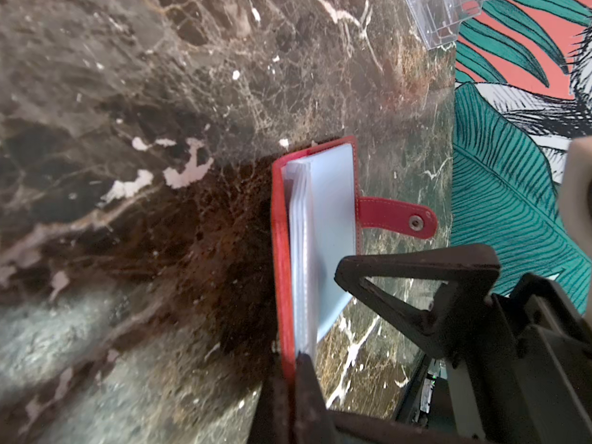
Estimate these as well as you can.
What's the distance to the surface at column 104, row 95 from the camera position, in mm? Format: JSON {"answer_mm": 85}
At what distance from the camera does the surface at column 235, row 68 appear, in mm? Format: JSON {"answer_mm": 123}
How far does the surface at column 442, row 150 lie from the point of view of this shot, in mm? Format: JSON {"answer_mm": 474}
Would the surface at column 345, row 26 be more than 500 mm from the camera in this shot? Format: JSON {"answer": false}
